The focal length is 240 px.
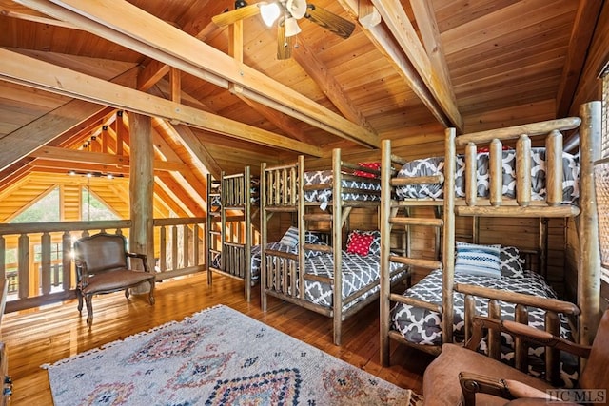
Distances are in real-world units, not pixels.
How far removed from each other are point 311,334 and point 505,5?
3572 millimetres

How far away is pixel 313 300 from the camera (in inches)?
97.3

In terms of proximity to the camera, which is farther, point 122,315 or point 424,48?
point 122,315

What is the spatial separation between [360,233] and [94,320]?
3.69 metres

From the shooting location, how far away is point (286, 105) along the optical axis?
8.52 feet

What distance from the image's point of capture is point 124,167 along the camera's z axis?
5012 mm

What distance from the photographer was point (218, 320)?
266cm

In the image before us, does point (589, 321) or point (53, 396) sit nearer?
point (589, 321)

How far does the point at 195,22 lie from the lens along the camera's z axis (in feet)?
9.67

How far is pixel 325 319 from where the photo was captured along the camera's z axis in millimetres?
2764

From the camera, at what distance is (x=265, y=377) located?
1.80 metres

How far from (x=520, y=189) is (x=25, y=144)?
4530mm

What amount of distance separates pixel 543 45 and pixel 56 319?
594cm

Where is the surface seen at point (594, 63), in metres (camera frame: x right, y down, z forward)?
(2.20, -1.06, 1.80)

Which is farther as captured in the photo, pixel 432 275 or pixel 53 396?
pixel 432 275

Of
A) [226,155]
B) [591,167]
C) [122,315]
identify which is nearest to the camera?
[591,167]

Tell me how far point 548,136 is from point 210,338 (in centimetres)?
297

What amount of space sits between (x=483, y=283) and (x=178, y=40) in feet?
11.1

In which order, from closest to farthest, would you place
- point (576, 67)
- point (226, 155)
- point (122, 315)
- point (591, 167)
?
point (591, 167) → point (576, 67) → point (122, 315) → point (226, 155)

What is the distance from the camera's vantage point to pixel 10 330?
97.1 inches

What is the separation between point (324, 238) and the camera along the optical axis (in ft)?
15.4

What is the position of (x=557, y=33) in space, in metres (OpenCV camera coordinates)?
(2.34, -1.57, 2.19)

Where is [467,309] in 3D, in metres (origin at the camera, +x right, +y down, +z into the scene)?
(1.07, 0.70, 1.55)
